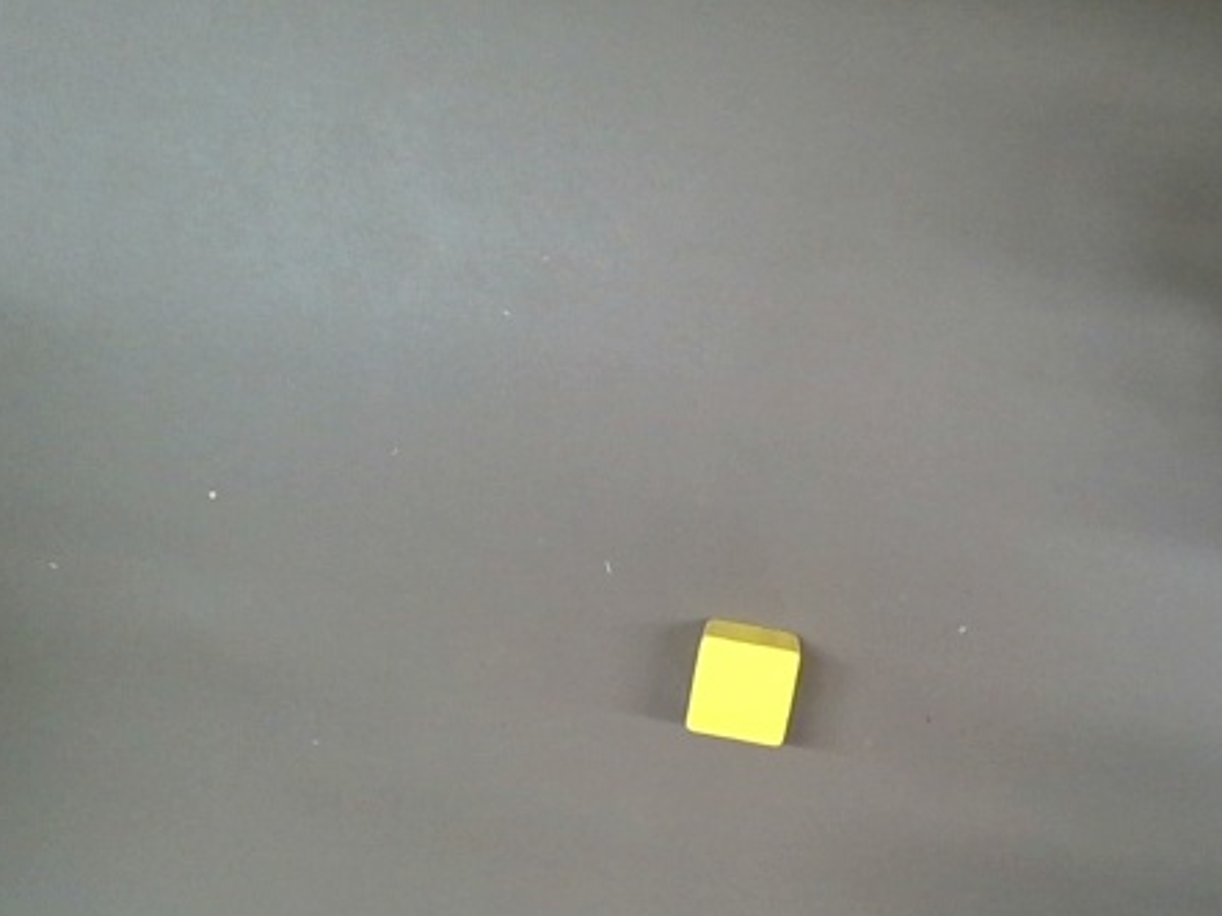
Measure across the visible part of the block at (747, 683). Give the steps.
Real span ≈ 5.2 cm
Opposite edges: (694, 673), (796, 693)
Apparent span = √((796 − 694)² + (693 − 673)²) = 104 px
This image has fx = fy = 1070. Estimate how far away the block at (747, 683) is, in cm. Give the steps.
Distance from the camera = focal length × real span ÷ apparent span = 1070 × 5.2 ÷ 104 = 53.5 cm
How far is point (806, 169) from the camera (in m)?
0.544
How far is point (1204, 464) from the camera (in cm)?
55.4
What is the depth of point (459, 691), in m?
0.591
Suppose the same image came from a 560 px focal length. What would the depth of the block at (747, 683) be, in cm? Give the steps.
Distance from the camera = focal length × real span ÷ apparent span = 560 × 5.2 ÷ 104 = 28.0 cm
